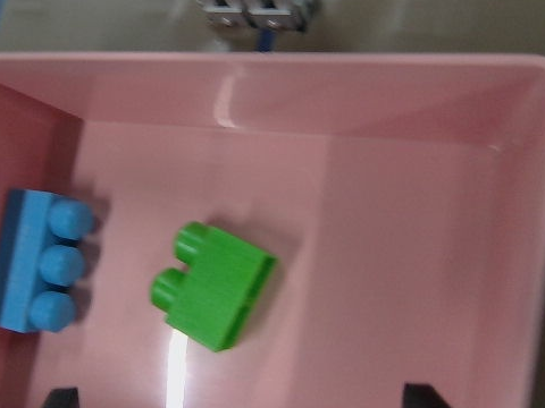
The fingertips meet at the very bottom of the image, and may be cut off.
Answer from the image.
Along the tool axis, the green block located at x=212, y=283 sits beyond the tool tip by 14 cm.
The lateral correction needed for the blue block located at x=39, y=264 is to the left.
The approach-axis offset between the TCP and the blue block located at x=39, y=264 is 19 cm.
